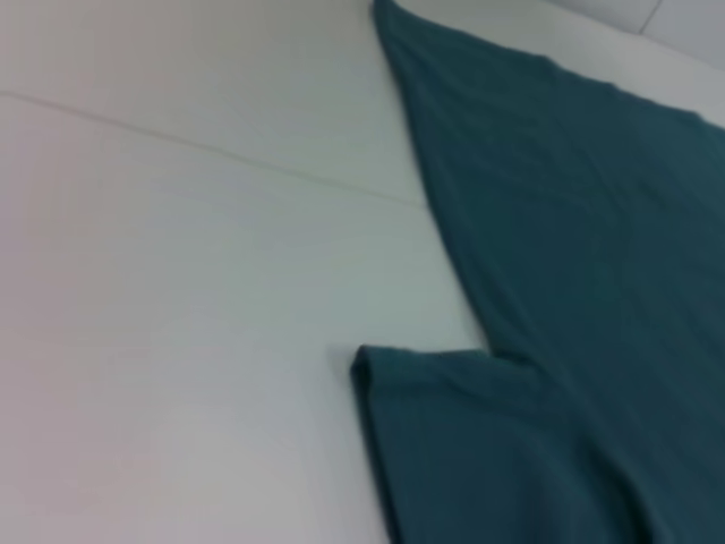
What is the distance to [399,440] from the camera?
0.824ft

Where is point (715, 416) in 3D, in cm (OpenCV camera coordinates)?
(17.3, 6.8, 33.6)

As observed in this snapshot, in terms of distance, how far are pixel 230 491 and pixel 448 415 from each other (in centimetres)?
9.5

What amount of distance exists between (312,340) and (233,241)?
0.200 ft

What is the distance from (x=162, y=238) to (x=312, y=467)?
11.8cm

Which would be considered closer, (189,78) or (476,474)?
(476,474)

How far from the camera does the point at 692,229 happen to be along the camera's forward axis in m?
0.51

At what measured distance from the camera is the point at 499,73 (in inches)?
23.72

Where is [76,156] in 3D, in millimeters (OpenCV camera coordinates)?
(-122, -53, 306)

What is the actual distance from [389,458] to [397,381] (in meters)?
0.04

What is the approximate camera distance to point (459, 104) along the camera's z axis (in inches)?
20.24

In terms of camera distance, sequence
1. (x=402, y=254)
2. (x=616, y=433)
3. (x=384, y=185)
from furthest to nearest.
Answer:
(x=384, y=185)
(x=402, y=254)
(x=616, y=433)

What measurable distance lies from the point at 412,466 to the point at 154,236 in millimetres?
139

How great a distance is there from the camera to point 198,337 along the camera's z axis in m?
0.25

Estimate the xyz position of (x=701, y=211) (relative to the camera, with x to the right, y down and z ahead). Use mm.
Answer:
(269, -51, 542)

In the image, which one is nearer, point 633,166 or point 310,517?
point 310,517

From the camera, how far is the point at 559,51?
0.75 metres

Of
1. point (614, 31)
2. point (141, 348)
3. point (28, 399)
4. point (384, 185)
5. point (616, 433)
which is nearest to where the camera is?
point (28, 399)

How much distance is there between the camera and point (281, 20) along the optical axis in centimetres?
51.4

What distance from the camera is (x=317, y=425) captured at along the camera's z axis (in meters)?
0.24

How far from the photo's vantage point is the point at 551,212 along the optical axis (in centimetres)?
44.0

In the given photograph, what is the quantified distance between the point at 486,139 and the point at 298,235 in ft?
0.71

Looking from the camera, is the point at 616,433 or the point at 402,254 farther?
the point at 402,254
